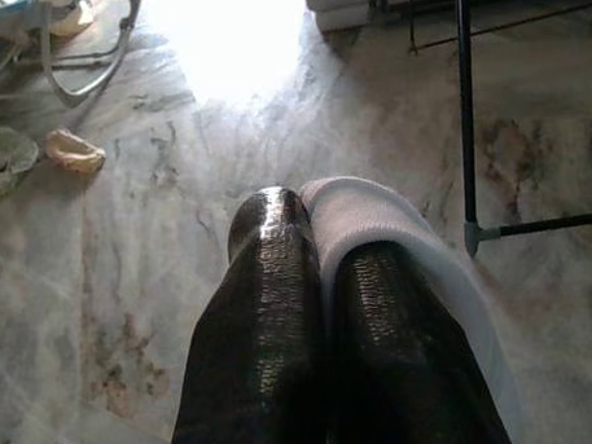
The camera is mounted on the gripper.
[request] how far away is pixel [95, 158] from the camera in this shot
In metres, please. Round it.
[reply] about 1.14 metres
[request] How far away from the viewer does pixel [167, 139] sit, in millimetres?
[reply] about 1174 millimetres
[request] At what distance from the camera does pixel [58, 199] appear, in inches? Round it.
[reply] about 43 inches
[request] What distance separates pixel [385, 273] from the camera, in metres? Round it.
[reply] about 0.07 metres
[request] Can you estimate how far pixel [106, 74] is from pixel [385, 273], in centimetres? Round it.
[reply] about 146 centimetres
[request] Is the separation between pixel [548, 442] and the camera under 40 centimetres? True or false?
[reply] false
